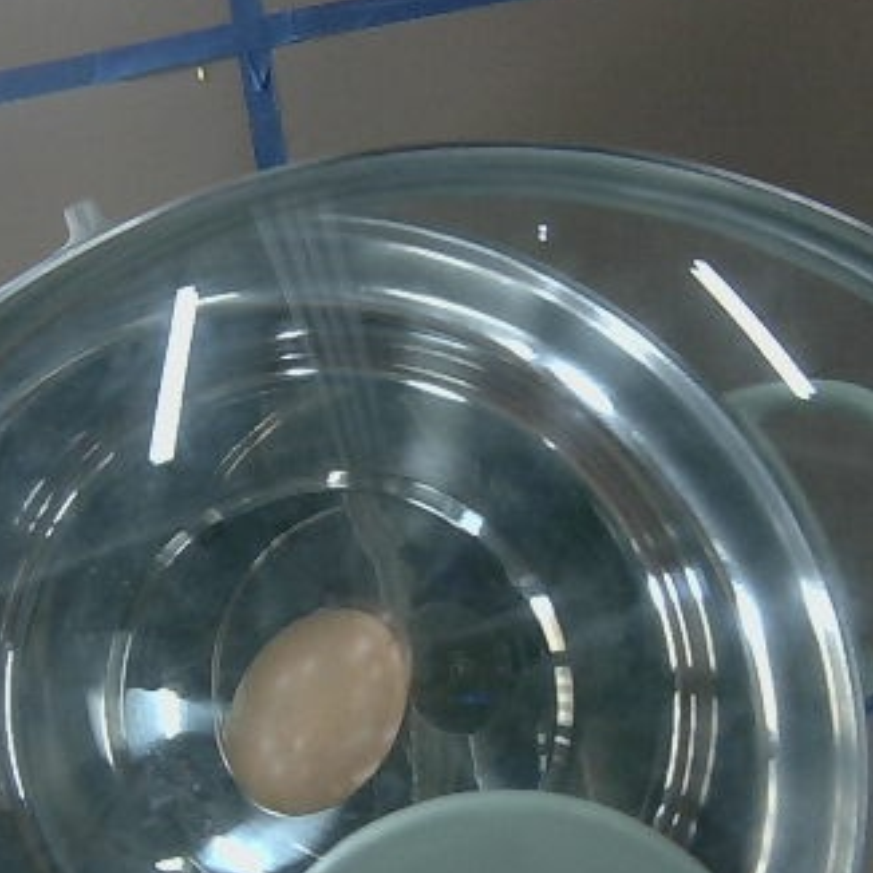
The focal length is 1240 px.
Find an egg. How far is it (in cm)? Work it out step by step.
Location: (314, 710)
Edge pixels: (244, 676), (393, 743)
Size in pixels = √((393 - 244)² + (743 - 676)²) = 163 px
Real size ≈ 4.3 cm
Depth = focal length × real size / size in pixels = 1240 × 4.3 / 163 = 32.7 cm
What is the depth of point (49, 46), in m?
0.39
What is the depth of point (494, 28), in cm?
38.3
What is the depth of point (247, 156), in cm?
38.9
